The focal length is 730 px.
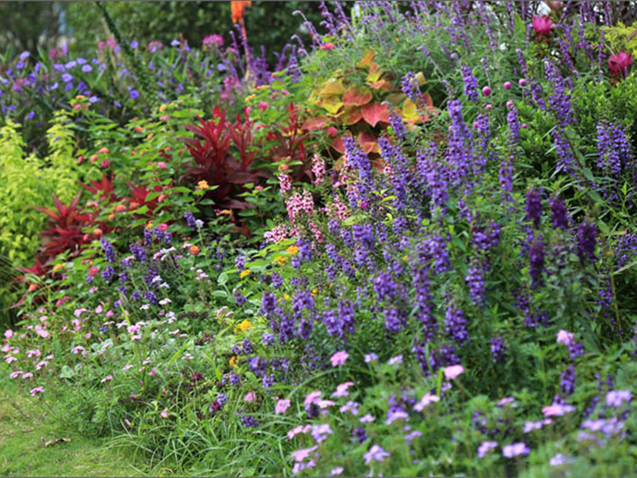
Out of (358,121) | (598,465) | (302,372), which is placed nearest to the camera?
(598,465)

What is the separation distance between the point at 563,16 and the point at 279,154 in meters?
1.99

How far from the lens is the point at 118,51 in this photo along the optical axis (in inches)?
323

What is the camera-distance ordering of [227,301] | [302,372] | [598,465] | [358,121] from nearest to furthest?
[598,465], [302,372], [227,301], [358,121]

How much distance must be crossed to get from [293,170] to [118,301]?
131cm

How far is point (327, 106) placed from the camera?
15.4ft

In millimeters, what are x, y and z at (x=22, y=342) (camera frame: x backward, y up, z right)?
(-4360, -626, -1790)

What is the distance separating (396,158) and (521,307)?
2.42 feet

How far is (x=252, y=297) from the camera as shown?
3.61 metres

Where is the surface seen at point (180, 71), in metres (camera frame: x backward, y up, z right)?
(-7.55, 1.75, -1.44)

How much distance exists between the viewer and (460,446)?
224 cm

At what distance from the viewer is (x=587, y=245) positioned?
2533 mm

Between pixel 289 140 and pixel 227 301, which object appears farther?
pixel 289 140

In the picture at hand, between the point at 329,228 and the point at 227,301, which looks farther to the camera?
the point at 227,301

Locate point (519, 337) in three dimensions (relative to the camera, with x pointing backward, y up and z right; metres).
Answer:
(-2.34, -0.32, 0.64)

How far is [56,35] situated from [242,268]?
16937mm

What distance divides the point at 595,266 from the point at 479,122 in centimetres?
72

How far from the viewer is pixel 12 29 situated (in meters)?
18.1

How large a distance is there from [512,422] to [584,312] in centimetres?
62

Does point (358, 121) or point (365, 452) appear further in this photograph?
point (358, 121)

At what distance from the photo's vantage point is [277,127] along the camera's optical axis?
16.0 ft

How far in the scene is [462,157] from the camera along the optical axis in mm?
2663

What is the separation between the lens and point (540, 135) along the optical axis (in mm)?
3611
